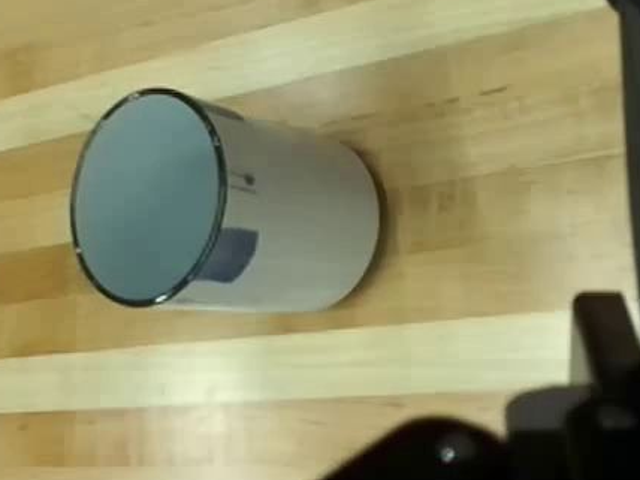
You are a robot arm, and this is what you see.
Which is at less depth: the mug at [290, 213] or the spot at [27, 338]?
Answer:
mug at [290, 213]
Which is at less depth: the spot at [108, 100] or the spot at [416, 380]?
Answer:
spot at [416, 380]
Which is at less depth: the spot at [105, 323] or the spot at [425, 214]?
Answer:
spot at [425, 214]
